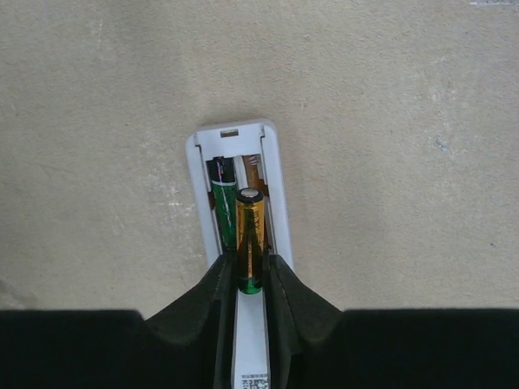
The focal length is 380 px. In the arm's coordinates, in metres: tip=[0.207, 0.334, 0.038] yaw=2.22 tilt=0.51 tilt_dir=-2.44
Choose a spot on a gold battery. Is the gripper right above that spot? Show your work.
Gold battery: at (250, 228)
Where the gripper would land: (253, 225)
Gap right in the picture: about 0.000 m
Gap up in the picture: about 0.015 m
Picture right, in the arm's axes = (cos(yaw), sin(yaw)) = (cos(2.22), sin(2.22)) = (-0.605, 0.797)
Picture up, in the arm's axes = (-sin(yaw), cos(yaw)) = (-0.797, -0.605)
Move = gap right * picture right + gap up * picture up = 0.000 * (-0.605, 0.797) + 0.015 * (-0.797, -0.605) = (-0.012, -0.009) m
New position = tip + move = (0.207, 0.334) + (-0.012, -0.009) = (0.195, 0.325) m
Distance to move = sqrt((-0.012)^2 + (-0.009)^2) = 0.015 m
Lined up (within 0.02 m)? 0.015 < 0.02, so yes
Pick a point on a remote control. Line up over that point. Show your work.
Remote control: at (232, 139)
Where the gripper would land: (253, 225)
Gap right in the picture: about -0.007 m
Gap up in the picture: about 0.043 m
Picture right, in the arm's axes = (cos(yaw), sin(yaw)) = (cos(2.22), sin(2.22)) = (-0.605, 0.797)
Picture up, in the arm's axes = (-sin(yaw), cos(yaw)) = (-0.797, -0.605)
Move = gap right * picture right + gap up * picture up = -0.007 * (-0.605, 0.797) + 0.043 * (-0.797, -0.605) = (-0.030, -0.032) m
New position = tip + move = (0.207, 0.334) + (-0.030, -0.032) = (0.177, 0.302) m
Distance to move = sqrt((-0.030)^2 + (-0.032)^2) = 0.044 m
Lined up before the move (within 0.02 m)? 0.044 >= 0.02, so no
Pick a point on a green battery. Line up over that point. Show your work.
Green battery: at (225, 205)
Where the gripper would land: (253, 225)
Gap right in the picture: about -0.011 m
Gap up in the picture: about 0.017 m
Picture right, in the arm's axes = (cos(yaw), sin(yaw)) = (cos(2.22), sin(2.22)) = (-0.605, 0.797)
Picture up, in the arm's axes = (-sin(yaw), cos(yaw)) = (-0.797, -0.605)
Move = gap right * picture right + gap up * picture up = -0.011 * (-0.605, 0.797) + 0.017 * (-0.797, -0.605) = (-0.007, -0.019) m
New position = tip + move = (0.207, 0.334) + (-0.007, -0.019) = (0.200, 0.315) m
Distance to move = sqrt((-0.007)^2 + (-0.019)^2) = 0.02025 m
Lined up before the move (within 0.02 m)? 0.02025 >= 0.02, so no
